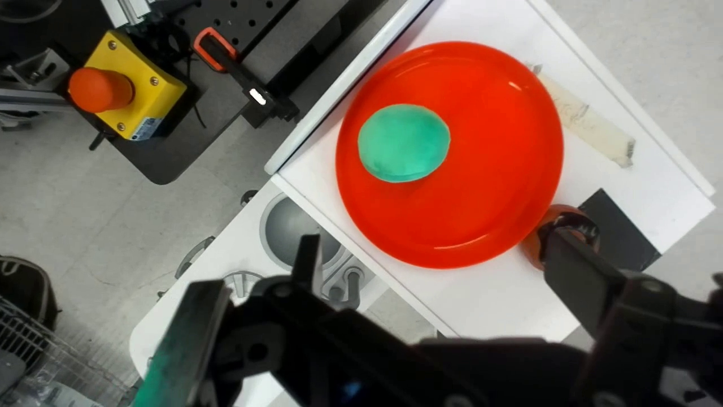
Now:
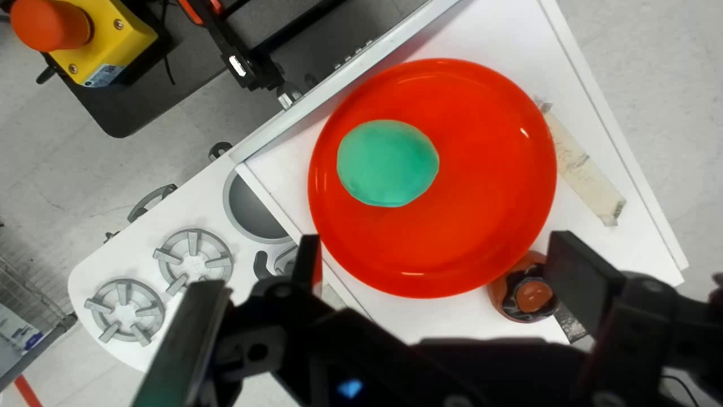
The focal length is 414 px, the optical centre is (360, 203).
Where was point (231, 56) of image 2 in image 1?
[251, 89]
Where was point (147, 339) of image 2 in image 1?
hidden
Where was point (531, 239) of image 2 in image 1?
[551, 190]
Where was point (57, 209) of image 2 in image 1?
[108, 286]
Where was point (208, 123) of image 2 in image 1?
[234, 179]
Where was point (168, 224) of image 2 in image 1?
[213, 272]
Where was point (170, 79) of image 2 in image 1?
[201, 124]
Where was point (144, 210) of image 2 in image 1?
[189, 264]
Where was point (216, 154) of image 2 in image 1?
[246, 200]
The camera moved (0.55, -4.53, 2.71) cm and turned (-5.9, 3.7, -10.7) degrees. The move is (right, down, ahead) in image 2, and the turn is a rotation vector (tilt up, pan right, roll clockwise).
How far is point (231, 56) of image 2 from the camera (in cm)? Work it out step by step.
Match in image 1: (251, 89)
Lens distortion: small
With the camera's turn undone = (251, 89) rotated by (5.9, -3.7, 10.7) degrees = (246, 17)
Parallax in y = 17 - 56 = -39 px
Pixels from centre = 17 - 203 = -186 px
Depth = (focal length * move down - pixels from centre * move ahead) / parallax = (414 * (-4.53) - (-186) * 2.71) / (-39) = (-1875.42 - (-504.06)) / (-39) = -1371.36 / (-39) = 35.2 cm
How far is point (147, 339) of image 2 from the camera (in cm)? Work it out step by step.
Match in image 1: hidden, so can't triangulate
Depth ≈ 79.1 cm
